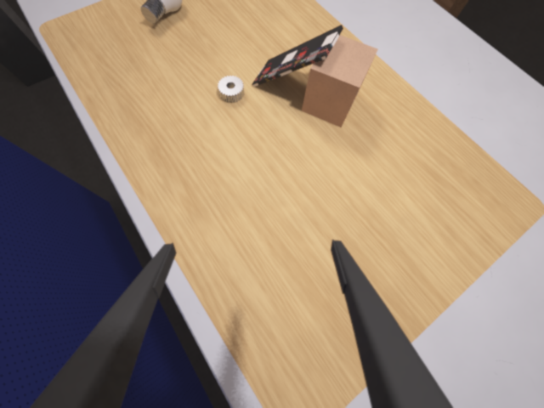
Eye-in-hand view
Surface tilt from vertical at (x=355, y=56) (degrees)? approx. 90 deg
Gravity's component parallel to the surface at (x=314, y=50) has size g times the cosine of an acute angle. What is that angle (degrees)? approx. 48 deg
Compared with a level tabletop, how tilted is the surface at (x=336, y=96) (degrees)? approx. 90 deg
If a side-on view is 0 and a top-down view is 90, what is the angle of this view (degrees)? approx. 70 deg
